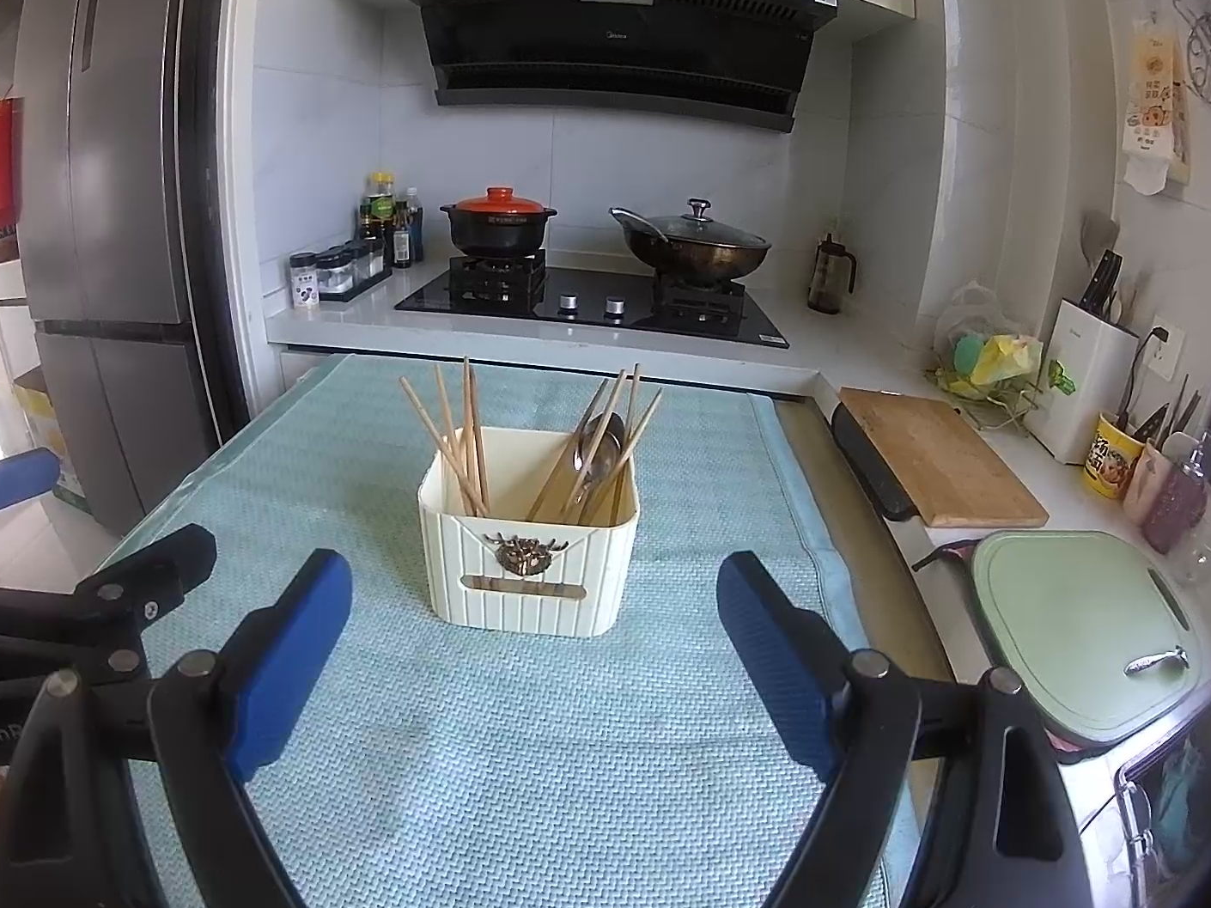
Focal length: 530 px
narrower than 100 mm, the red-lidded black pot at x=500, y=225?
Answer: no
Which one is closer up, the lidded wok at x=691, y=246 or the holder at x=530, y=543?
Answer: Closer: the holder
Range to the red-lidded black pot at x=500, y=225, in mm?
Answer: Its depth is about 1027 mm.
